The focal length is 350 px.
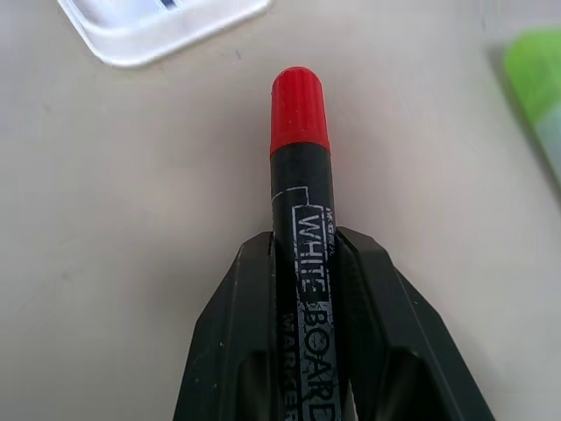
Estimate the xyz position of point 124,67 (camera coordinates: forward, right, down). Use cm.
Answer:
(14.3, -6.3, -6.0)

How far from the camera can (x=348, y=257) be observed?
76 millimetres

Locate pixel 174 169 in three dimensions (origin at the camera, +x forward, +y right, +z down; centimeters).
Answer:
(12.2, -3.6, -1.4)

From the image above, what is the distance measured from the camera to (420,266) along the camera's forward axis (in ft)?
0.36

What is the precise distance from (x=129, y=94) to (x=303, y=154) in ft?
0.28

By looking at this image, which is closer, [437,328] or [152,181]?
[437,328]

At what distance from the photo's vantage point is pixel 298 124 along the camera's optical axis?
96mm

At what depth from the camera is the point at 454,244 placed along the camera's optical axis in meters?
0.11

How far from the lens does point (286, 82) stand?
10.3 cm

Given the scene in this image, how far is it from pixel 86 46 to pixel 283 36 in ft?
0.28

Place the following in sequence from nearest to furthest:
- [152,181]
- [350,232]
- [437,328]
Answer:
[437,328] → [350,232] → [152,181]

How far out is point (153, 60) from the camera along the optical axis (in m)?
0.14

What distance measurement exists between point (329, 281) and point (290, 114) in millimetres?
48

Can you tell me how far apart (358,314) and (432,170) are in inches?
2.98

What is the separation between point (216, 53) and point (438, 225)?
109 millimetres

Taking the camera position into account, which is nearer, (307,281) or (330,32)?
(307,281)

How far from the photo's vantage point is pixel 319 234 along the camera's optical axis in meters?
0.08

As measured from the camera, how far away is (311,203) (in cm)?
8.6

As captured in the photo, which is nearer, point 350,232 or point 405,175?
point 350,232

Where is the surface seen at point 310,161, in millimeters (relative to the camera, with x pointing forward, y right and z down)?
(91, 9, -13)

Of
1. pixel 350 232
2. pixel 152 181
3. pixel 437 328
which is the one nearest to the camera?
pixel 437 328

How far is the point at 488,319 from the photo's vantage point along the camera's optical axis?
10.2 cm

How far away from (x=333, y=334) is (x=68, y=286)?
3.28 inches
